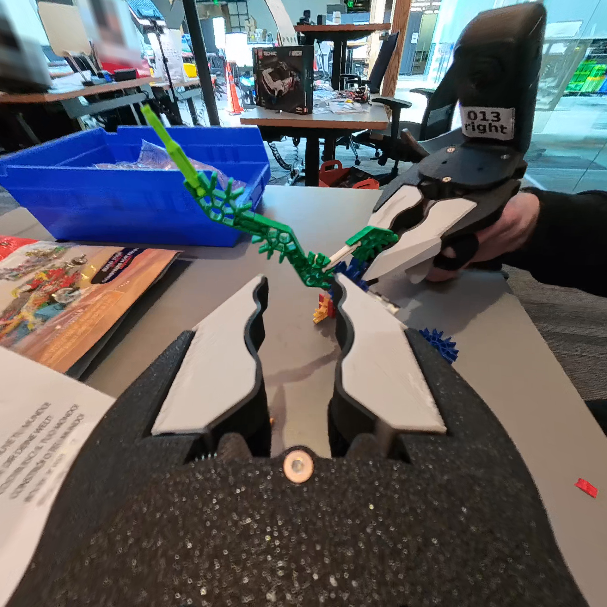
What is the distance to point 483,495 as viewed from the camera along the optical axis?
0.05m

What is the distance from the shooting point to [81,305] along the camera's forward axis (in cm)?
24.5

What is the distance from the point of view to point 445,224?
185mm

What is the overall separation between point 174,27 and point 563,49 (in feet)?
13.83

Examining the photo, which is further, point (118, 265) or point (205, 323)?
point (118, 265)

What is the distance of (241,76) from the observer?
15.280 ft

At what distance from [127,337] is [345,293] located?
228 millimetres

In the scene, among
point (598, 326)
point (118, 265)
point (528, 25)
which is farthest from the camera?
point (598, 326)

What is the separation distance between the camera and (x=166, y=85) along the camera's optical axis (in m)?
2.29

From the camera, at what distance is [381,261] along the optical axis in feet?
0.62

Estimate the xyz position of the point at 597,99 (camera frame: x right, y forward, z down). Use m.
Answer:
(4.031, 3.486, -2.793)

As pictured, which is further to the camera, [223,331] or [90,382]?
[90,382]

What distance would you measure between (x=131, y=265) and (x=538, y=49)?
1.235 feet

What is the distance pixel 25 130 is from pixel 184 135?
2055 mm

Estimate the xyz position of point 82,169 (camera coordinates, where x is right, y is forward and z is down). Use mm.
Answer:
(-242, 279, -147)

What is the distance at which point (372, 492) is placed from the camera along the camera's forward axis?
47mm

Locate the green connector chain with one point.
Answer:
(279, 239)

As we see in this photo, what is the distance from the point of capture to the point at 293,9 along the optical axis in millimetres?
4956

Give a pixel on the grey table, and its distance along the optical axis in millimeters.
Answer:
(492,377), 208 millimeters
